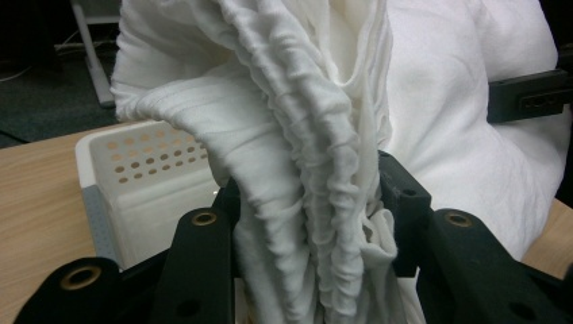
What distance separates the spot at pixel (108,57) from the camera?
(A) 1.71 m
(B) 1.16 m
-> A
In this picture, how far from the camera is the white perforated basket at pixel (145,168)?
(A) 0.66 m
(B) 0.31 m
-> B
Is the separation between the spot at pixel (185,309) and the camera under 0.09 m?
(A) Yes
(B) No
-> A
